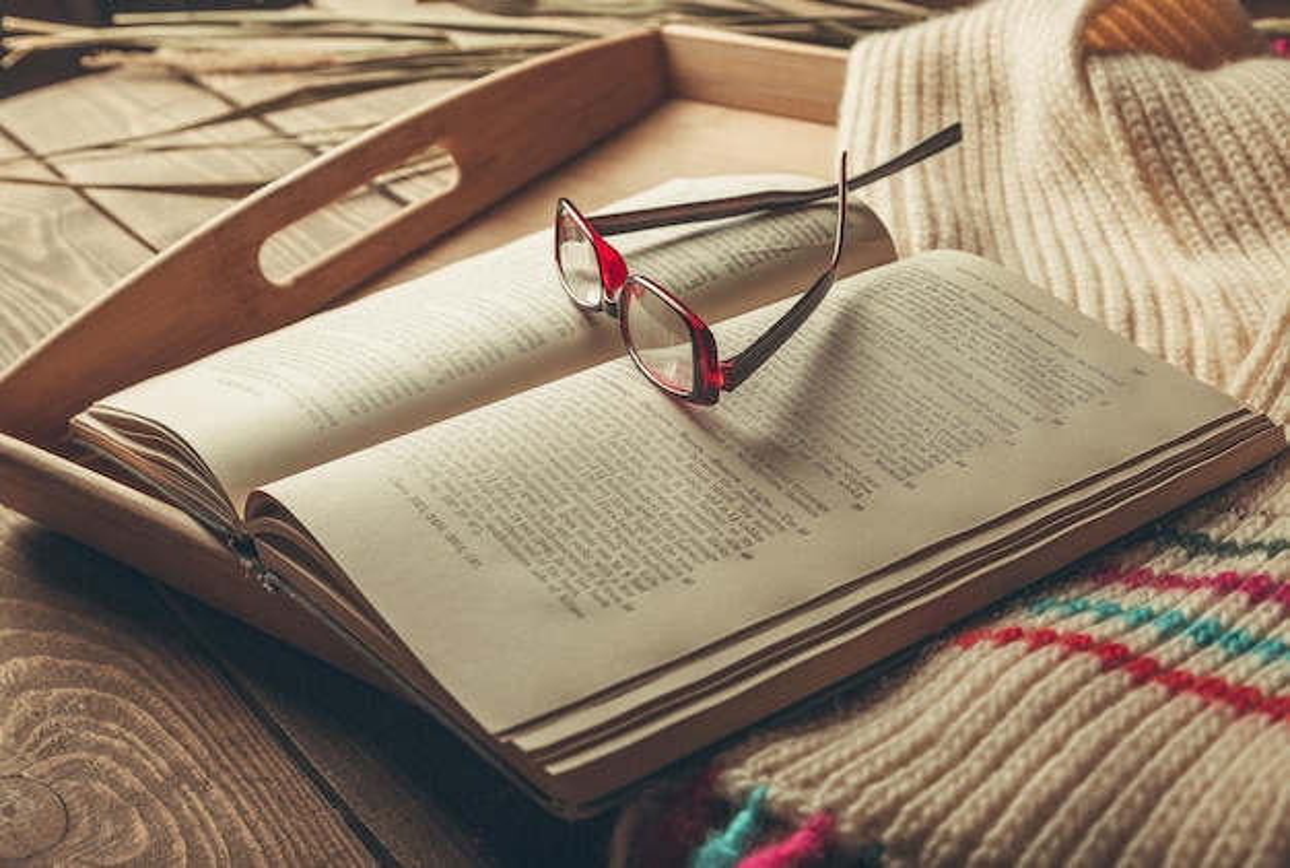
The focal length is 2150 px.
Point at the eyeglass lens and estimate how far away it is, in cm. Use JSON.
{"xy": [658, 337], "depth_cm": 54.8}
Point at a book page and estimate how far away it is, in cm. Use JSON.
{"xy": [728, 485], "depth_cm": 50.3}
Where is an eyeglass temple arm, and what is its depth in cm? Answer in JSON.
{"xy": [771, 194], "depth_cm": 64.5}
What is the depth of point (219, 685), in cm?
52.3
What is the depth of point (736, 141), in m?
0.794
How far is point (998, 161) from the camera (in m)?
0.717
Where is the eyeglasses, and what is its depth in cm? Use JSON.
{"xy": [672, 318], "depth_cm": 54.5}
